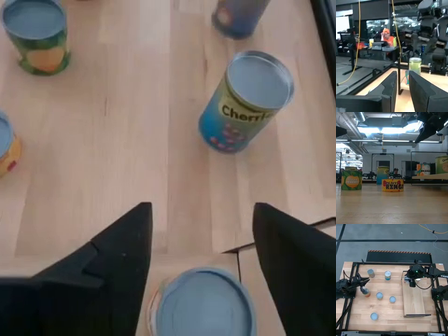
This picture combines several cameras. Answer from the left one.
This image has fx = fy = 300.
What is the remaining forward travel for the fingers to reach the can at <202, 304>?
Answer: The can at <202, 304> is 0.054 meters ahead.
